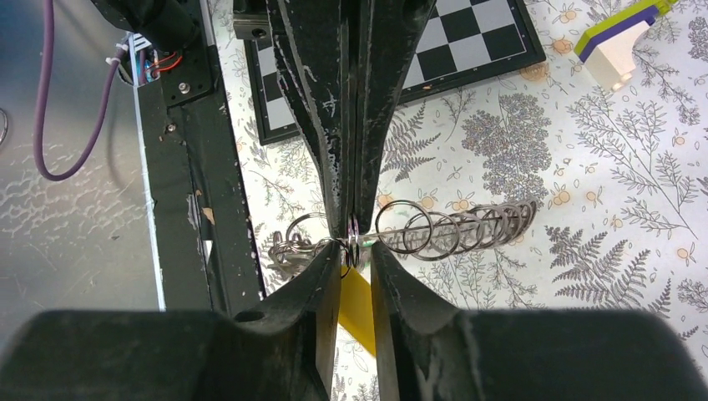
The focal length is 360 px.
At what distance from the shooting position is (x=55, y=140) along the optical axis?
1.653 ft

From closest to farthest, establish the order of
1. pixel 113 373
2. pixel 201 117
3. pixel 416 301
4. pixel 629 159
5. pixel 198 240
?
pixel 113 373
pixel 416 301
pixel 629 159
pixel 198 240
pixel 201 117

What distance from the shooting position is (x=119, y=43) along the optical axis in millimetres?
514

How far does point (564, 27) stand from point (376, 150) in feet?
1.258

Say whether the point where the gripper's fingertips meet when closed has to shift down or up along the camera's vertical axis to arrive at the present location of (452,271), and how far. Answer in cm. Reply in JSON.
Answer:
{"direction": "down", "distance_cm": 4.8}

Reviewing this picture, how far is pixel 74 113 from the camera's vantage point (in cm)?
50.6

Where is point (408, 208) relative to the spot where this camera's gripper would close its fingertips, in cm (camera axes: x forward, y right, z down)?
(23.3, 5.5, -1.4)

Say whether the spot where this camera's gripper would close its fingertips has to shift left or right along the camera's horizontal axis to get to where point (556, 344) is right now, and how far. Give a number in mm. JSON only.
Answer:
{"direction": "right", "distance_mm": 18}

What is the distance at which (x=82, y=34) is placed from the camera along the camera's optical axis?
536 millimetres

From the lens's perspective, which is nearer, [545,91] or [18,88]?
[545,91]

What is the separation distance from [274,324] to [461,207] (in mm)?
329

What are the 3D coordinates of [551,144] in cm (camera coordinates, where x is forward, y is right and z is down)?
(36.5, 19.7, -6.1)

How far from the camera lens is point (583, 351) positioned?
0.031 meters

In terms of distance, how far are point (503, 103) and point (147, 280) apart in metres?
0.454

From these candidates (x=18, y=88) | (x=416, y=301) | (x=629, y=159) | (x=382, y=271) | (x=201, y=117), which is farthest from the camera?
(x=18, y=88)

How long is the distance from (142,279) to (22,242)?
0.203 metres

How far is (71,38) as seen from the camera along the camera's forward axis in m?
0.539

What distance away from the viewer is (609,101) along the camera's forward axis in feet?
1.186

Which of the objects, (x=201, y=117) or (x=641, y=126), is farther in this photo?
(x=201, y=117)

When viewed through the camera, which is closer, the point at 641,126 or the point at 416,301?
the point at 416,301

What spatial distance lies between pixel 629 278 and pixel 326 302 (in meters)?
0.347

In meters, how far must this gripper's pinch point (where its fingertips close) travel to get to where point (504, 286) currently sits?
0.252

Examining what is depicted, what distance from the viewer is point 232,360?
38 mm

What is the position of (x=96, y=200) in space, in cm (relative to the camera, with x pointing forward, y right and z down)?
(46.6, -34.1, -0.5)

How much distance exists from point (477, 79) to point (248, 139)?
0.887 ft

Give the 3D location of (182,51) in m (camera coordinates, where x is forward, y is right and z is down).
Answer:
(0.473, -0.231, -0.202)

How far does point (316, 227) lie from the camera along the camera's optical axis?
15.71 inches
